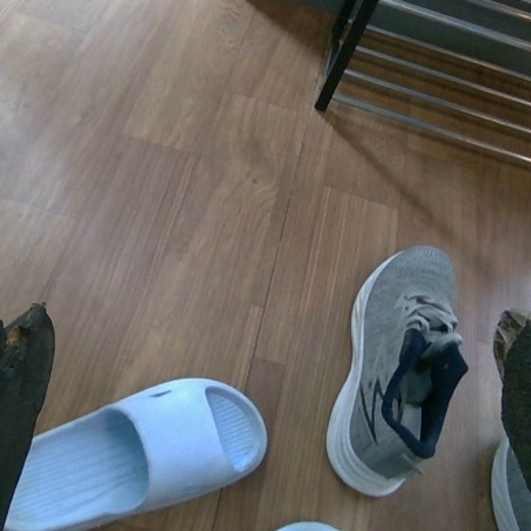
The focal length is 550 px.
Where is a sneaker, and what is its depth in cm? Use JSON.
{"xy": [406, 367], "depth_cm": 47.9}
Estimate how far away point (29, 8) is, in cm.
77.5
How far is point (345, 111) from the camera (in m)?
0.743
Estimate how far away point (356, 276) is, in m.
0.617
